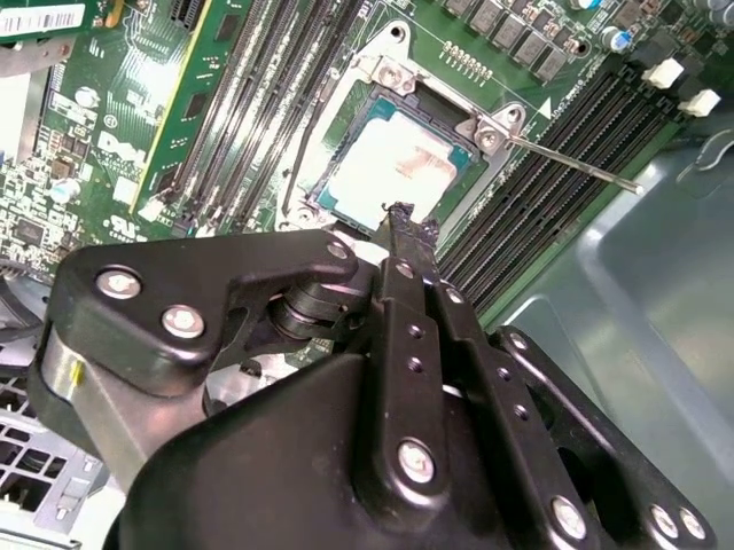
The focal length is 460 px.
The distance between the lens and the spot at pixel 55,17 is 12.7 cm.
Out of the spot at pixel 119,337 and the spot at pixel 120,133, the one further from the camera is the spot at pixel 120,133.
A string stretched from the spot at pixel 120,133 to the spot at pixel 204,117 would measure 4.0 cm.
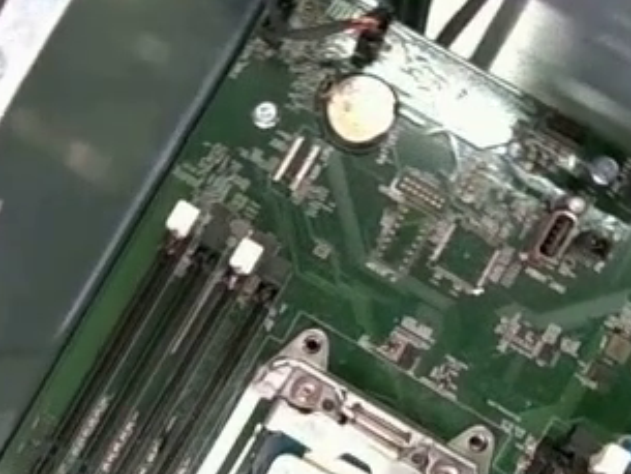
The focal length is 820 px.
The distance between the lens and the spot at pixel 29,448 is 23.4 cm.
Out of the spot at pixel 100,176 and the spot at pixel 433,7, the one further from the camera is the spot at pixel 433,7.
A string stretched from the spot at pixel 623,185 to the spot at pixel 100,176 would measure 15.3 cm.
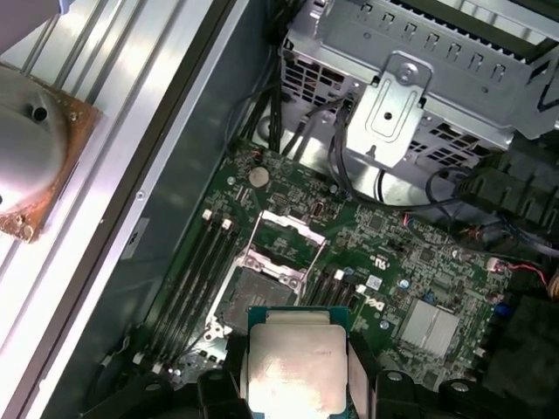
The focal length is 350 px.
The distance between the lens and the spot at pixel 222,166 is 34.4 cm.
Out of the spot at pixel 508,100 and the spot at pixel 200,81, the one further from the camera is the spot at pixel 508,100.
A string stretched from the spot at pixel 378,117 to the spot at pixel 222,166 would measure 15.7 cm.
